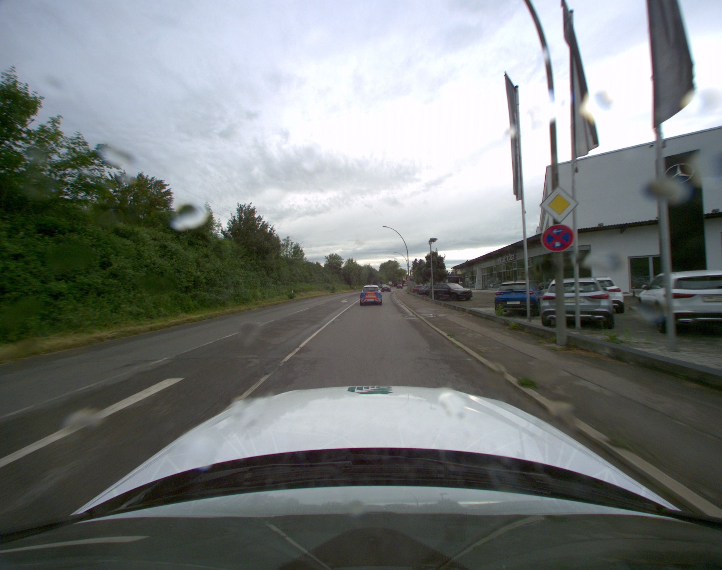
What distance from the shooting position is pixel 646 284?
8.83m

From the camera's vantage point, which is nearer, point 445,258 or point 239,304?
point 239,304

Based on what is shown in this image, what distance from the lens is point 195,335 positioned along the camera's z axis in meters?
8.78

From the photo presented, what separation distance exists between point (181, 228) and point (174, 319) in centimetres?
986

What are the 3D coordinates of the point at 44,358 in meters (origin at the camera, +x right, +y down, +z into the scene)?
(-7.78, 1.79, 6.53)

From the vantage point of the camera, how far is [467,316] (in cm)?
1122

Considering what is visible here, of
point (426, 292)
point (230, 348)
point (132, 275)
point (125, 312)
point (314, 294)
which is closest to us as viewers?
point (230, 348)

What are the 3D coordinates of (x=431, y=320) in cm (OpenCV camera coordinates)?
(260, 144, 1071)

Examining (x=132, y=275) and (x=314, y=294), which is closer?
(x=132, y=275)

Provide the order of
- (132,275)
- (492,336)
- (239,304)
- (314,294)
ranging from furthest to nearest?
1. (314,294)
2. (239,304)
3. (132,275)
4. (492,336)

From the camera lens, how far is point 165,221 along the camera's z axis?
19258mm

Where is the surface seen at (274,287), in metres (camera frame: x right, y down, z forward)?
(-9.74, 0.39, 28.77)

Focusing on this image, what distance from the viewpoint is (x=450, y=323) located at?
380 inches

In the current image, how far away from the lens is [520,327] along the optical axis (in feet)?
25.9

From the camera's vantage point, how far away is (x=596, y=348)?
522 cm

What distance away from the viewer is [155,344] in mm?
7674

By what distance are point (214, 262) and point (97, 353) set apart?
46.3 feet

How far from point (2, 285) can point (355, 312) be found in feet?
41.8

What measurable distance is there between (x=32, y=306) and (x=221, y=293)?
1032 cm

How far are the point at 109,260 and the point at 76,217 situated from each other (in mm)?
3558

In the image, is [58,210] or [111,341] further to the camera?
[58,210]

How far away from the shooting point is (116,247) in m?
12.8

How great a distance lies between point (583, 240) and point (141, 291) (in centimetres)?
3008
